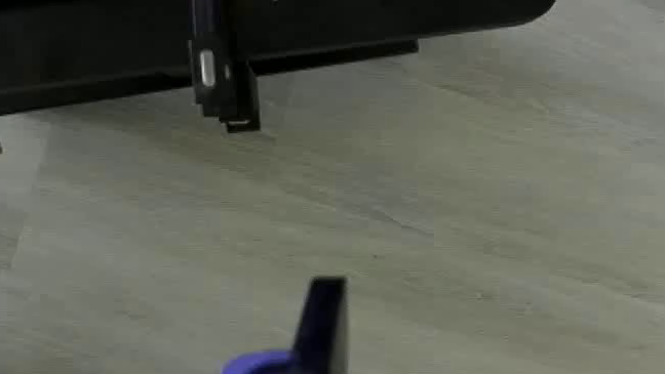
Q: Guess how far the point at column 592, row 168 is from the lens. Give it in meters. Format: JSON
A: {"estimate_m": 1.22}
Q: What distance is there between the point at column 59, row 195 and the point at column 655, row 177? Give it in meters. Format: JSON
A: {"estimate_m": 0.95}
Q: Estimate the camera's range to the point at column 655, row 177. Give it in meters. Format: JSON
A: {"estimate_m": 1.22}
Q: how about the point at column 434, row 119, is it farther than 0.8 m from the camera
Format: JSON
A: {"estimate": true}
